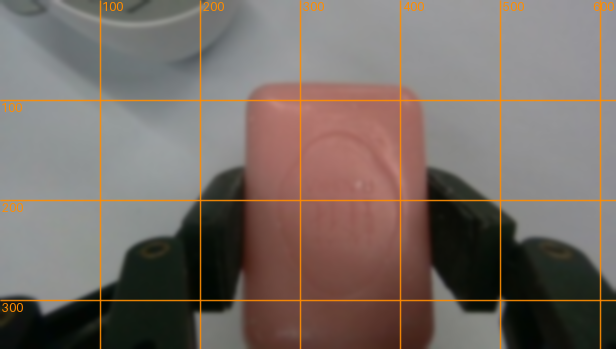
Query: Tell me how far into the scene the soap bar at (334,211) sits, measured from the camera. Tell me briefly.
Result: 3.2 inches.
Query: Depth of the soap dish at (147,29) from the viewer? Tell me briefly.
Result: Its depth is about 4.9 inches.
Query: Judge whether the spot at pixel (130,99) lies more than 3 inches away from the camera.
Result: yes
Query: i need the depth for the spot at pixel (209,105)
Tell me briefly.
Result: 6.6 inches from the camera.
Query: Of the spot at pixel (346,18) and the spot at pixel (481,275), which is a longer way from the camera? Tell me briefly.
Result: The more distant is the spot at pixel (346,18).
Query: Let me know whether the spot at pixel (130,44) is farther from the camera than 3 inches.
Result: yes
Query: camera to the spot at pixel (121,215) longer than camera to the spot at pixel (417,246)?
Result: yes
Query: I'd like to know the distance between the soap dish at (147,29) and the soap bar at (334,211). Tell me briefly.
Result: I'd say 4.1 inches.
